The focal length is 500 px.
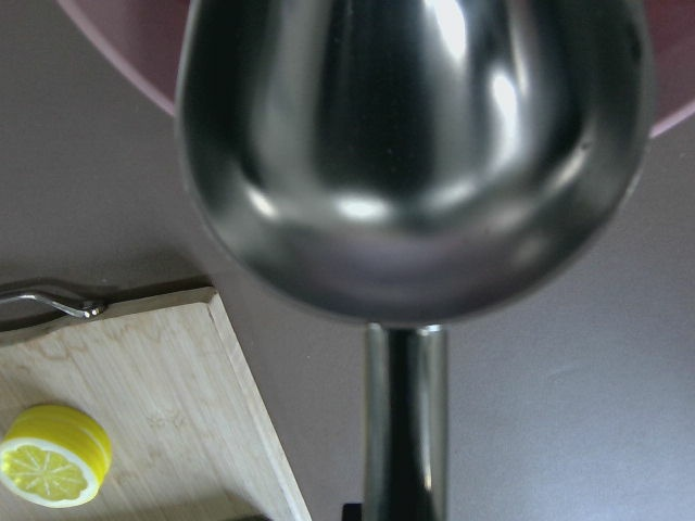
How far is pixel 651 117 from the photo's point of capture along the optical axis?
132 millimetres

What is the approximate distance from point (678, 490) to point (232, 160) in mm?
358

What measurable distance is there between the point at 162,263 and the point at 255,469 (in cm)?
14.1

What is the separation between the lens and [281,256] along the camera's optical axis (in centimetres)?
12.7

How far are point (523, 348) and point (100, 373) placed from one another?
0.754ft

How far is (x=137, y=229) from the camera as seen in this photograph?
0.248 metres

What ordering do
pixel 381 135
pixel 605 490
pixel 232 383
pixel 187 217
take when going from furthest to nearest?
pixel 605 490 > pixel 232 383 > pixel 187 217 > pixel 381 135

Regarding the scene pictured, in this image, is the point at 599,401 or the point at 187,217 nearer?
the point at 187,217

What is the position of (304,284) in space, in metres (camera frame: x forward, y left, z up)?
(0.128, 0.011, -0.007)

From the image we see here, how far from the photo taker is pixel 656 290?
0.836 feet

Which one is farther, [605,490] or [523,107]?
[605,490]

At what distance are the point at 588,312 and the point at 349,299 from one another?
0.186 metres

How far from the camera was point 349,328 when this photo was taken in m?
0.272

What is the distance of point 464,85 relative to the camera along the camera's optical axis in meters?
0.116

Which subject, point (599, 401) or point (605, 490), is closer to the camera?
point (599, 401)

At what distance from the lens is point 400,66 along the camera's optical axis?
11.3 cm

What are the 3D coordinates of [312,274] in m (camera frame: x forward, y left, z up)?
(0.126, 0.009, -0.004)

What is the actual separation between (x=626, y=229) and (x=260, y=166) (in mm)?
194

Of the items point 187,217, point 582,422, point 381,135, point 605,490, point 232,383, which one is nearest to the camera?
point 381,135

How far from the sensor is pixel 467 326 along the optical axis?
269 mm

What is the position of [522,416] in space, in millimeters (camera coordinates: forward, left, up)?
(297, -103, -93)

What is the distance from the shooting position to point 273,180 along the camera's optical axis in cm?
12.2

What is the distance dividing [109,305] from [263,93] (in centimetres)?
19.1
